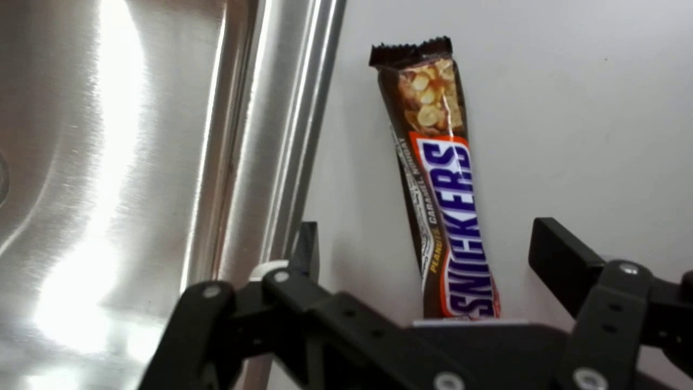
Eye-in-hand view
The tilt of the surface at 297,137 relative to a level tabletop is 16 degrees.
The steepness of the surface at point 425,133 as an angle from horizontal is 18 degrees.
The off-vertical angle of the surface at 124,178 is 85 degrees.
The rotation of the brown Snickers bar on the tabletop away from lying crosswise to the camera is 78 degrees.
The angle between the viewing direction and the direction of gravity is 13 degrees.
